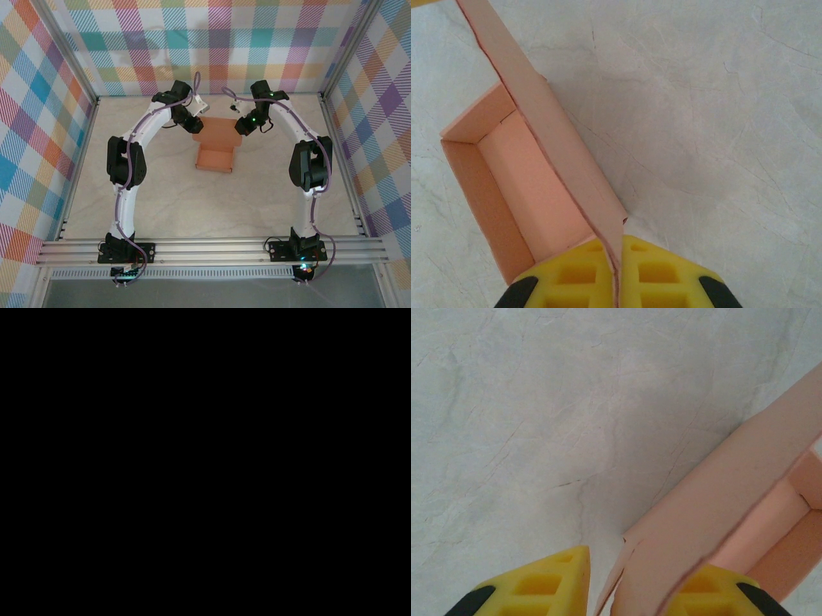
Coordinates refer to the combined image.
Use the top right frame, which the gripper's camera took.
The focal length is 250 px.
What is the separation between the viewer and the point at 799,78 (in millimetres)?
193

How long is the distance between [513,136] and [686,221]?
0.178m

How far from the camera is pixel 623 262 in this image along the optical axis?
0.233 feet

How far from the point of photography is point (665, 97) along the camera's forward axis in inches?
8.60

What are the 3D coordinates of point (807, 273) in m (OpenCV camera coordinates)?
(0.146, 0.090, 0.188)

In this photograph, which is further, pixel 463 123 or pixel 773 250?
pixel 463 123

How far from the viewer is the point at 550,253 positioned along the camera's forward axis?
233mm

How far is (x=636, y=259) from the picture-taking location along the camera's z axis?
73 mm

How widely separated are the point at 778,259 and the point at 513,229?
224mm

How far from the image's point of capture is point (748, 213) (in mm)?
199

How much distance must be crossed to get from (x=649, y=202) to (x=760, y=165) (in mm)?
94

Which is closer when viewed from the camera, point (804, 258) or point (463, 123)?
point (804, 258)

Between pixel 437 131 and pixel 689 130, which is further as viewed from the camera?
pixel 437 131

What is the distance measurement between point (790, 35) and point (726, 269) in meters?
0.192

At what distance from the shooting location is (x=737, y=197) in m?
0.201

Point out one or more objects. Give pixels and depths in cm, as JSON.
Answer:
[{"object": "paper box", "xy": [534, 186], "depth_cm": 23.9}]

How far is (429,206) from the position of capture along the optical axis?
277 millimetres

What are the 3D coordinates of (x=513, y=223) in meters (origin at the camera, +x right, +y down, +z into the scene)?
(-0.095, 0.065, 0.237)
